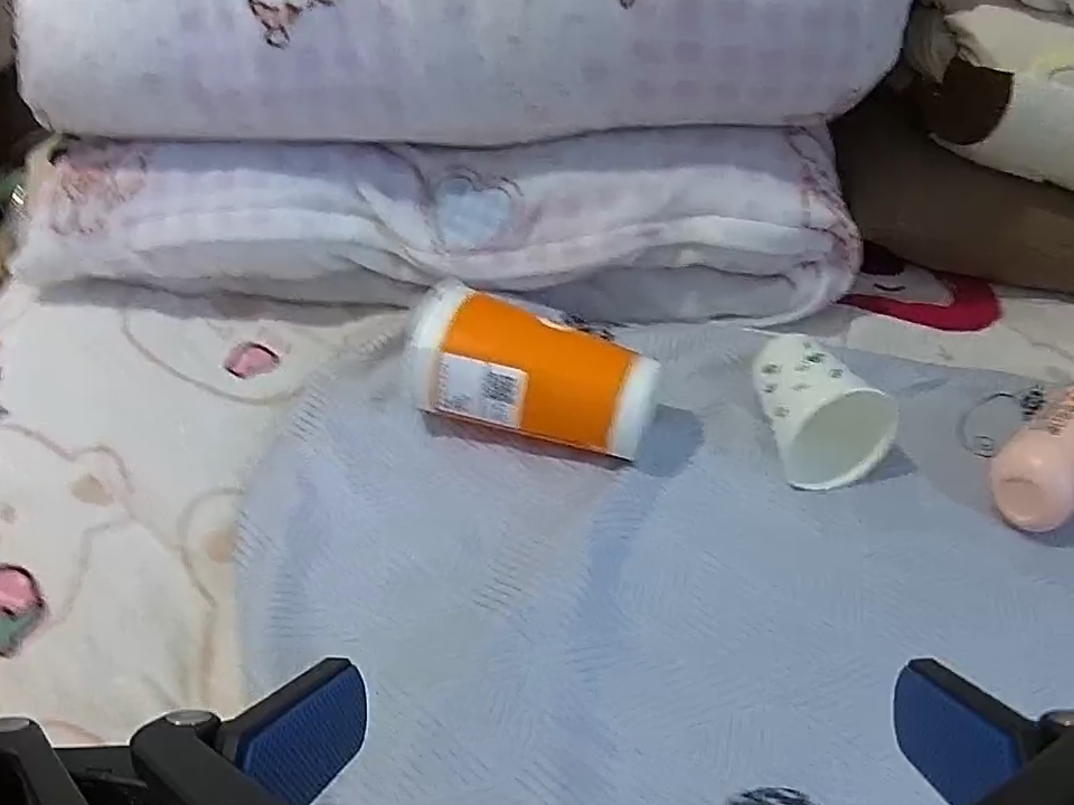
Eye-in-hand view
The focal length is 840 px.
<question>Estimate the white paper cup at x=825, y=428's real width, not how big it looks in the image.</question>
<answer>0.066 metres</answer>
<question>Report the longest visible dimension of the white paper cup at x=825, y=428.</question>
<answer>0.095 metres</answer>
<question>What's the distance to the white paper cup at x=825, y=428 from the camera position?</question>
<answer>0.466 metres</answer>
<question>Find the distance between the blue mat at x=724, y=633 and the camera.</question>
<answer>0.419 metres</answer>
